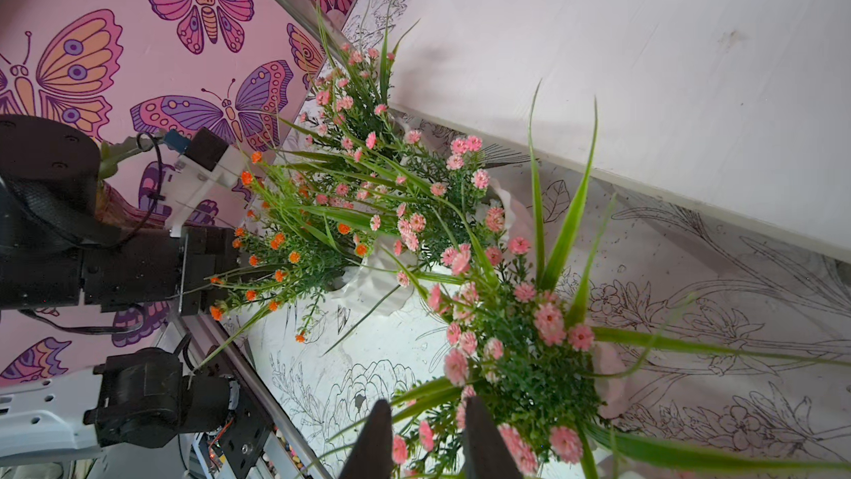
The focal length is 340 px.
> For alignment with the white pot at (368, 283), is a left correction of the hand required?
Yes
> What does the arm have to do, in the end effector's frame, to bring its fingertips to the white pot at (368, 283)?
Left 5.7 cm; down 10.9 cm; forward 21.0 cm
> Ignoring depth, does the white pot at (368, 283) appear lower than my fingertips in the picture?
No
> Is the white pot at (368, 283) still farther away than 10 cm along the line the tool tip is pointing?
Yes
